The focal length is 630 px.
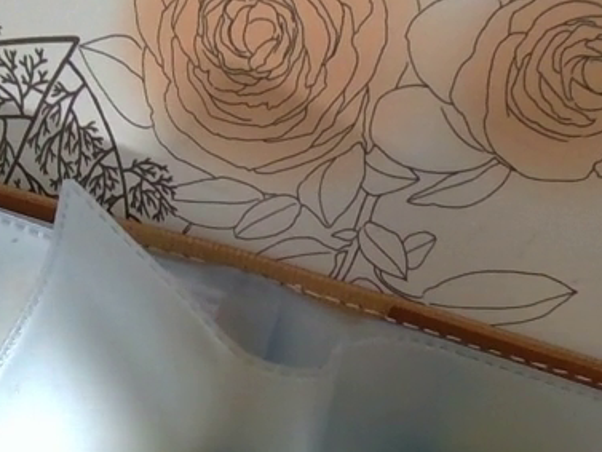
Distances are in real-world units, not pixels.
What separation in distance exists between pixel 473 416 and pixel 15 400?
0.071 meters

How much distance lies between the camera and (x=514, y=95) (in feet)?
0.268

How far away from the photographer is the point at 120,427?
0.309 feet

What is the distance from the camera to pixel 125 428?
9.4 centimetres

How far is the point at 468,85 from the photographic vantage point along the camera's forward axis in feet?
0.272

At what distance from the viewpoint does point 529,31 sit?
80 mm

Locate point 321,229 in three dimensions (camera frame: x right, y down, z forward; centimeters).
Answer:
(0.3, 0.1, 9.1)

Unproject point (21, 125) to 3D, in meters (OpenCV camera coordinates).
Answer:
(-0.044, -0.016, 0.100)

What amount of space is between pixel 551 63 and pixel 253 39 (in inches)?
1.58

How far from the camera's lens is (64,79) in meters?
0.097

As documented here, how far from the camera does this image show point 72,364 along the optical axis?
0.308 ft

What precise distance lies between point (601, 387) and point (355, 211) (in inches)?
1.65

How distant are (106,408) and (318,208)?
44 mm

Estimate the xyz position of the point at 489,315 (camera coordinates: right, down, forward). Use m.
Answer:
(0.027, 0.013, 0.088)

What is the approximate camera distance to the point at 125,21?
0.093 meters

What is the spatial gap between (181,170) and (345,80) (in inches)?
1.10

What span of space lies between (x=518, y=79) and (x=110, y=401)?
74 millimetres

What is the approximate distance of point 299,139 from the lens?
0.090 meters
